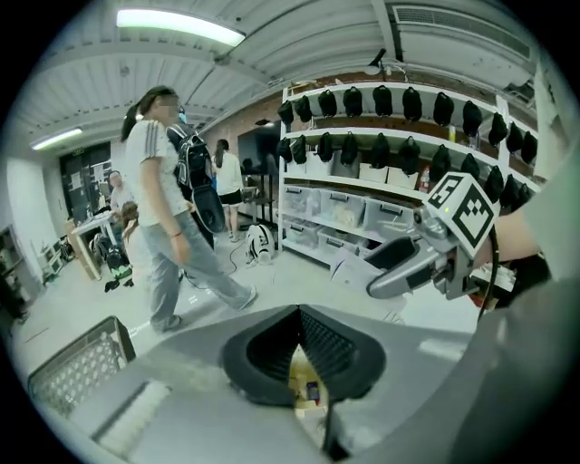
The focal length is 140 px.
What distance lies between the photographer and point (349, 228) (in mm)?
1187

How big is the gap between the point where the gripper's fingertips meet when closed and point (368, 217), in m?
1.105

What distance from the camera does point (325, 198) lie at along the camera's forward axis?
1.224 m

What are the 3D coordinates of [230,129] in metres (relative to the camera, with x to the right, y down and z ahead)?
(-1.485, -2.547, 2.604)

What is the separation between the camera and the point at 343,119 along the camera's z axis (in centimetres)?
135.7

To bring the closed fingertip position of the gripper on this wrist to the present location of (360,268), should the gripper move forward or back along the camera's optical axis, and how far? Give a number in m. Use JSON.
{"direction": "forward", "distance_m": 0.054}

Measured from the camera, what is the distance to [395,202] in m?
1.156

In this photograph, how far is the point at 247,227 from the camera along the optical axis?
97.44 inches

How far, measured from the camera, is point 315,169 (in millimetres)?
1218

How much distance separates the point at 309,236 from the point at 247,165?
5.222 feet

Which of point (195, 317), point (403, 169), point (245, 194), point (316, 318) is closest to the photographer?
point (316, 318)

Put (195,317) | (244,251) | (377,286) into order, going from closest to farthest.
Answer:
1. (377,286)
2. (195,317)
3. (244,251)

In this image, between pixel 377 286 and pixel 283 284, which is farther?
pixel 283 284

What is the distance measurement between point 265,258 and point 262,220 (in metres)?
1.216

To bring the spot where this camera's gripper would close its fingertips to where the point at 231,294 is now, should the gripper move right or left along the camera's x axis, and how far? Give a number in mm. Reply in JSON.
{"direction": "left", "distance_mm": 457}

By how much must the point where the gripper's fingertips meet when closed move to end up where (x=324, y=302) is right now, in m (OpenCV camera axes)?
(0.274, 0.537, 1.020)

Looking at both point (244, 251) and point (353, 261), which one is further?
point (244, 251)

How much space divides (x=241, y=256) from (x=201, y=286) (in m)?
0.625

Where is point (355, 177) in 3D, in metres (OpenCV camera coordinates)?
(0.558, -0.525, 1.103)

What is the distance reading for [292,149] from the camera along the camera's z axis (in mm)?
1193

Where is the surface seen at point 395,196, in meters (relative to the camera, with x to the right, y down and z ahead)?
(1.160, -0.451, 1.308)

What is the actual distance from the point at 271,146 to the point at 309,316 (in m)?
2.032

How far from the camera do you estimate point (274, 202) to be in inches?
91.32

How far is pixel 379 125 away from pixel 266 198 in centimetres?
185.6

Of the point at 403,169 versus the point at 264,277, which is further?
the point at 264,277

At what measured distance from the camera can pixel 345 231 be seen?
133.0 cm

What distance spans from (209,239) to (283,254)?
0.917 m
